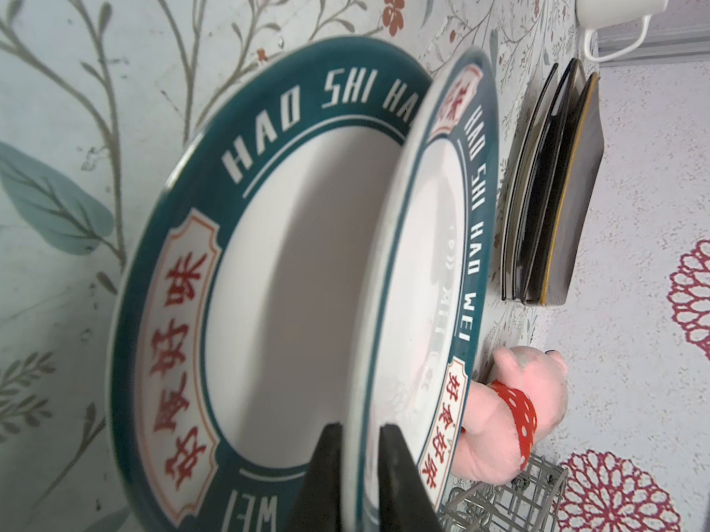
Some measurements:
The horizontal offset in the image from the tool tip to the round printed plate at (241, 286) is 3.7 cm to the left.
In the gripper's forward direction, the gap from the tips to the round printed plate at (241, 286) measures 3.0 cm.
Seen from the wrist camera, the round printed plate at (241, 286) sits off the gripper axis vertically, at 2.8 cm up.
